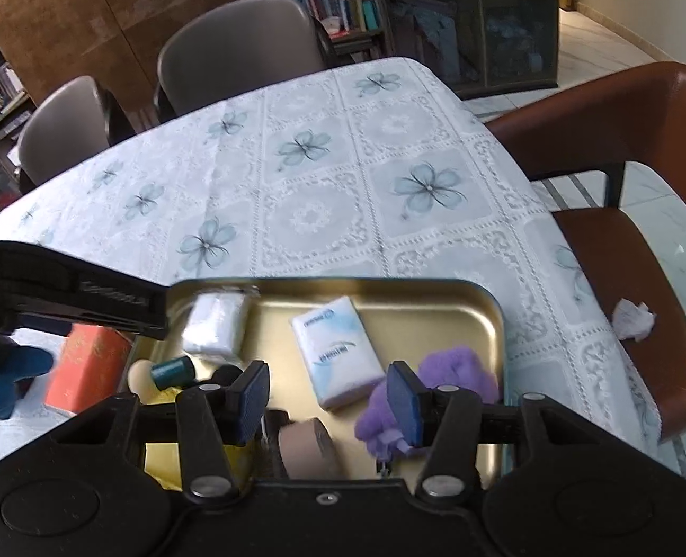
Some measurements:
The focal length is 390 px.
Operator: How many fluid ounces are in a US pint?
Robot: 16 fluid ounces
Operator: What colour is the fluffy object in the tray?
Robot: The fluffy object is purple.
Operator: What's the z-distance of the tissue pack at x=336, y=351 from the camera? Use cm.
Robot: 28.0 cm or so.
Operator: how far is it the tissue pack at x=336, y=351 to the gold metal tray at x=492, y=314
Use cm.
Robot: ~11.8 cm
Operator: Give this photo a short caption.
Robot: Gripper over a tray of small items
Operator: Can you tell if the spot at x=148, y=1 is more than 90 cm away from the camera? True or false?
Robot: true
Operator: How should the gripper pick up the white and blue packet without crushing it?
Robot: Grip its sides gently
